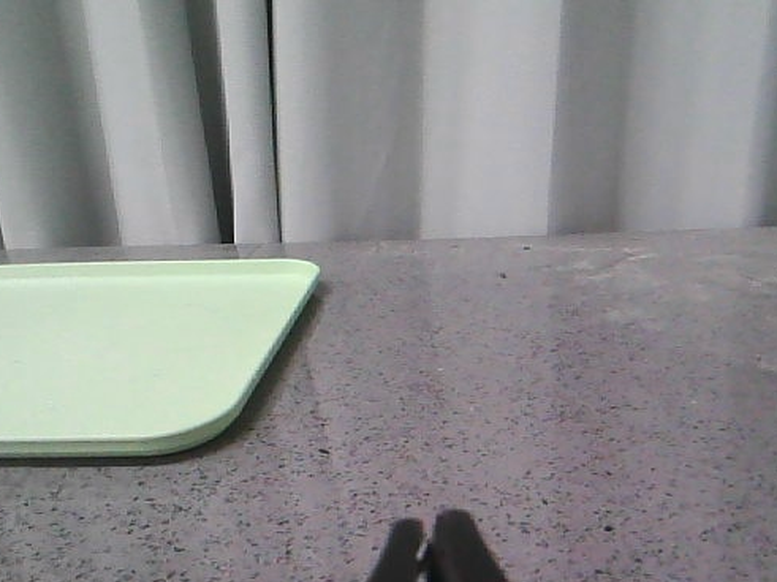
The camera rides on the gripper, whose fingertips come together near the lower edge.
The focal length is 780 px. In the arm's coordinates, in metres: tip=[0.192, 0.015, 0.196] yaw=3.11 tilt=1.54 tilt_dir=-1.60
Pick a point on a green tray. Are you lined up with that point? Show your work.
Green tray: pixel (84, 348)
Going straight down, the gripper lands: below the picture
Error right in the picture ~ -0.207 m
Error up in the picture ~ 0.315 m
Picture right, in the arm's axes = (cos(yaw), sin(yaw)) = (cos(3.11), sin(3.11)) = (-1.000, 0.032)
Picture up, in the arm's axes = (-sin(yaw), cos(yaw)) = (-0.032, -1.000)
Move = error right * picture right + error up * picture up = -0.207 * (-1.000, 0.032) + 0.315 * (-0.032, -1.000) = (0.197, -0.322) m
Target = tip + move = (0.192, 0.015) + (0.197, -0.322) = (0.389, -0.307) m
Distance to move = sqrt(0.197**2 + (-0.322)**2) = 0.377 m
Lined up (within 0.02 m)? 0.377 >= 0.02, so no
